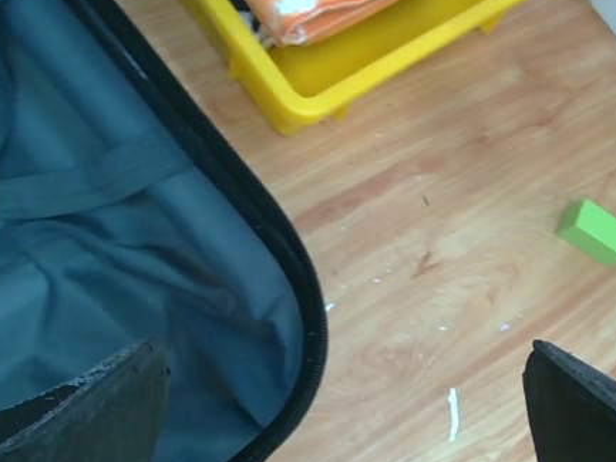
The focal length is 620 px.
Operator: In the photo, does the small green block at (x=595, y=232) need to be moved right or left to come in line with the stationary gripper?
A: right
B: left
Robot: B
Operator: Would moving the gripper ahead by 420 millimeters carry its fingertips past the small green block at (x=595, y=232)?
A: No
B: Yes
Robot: B
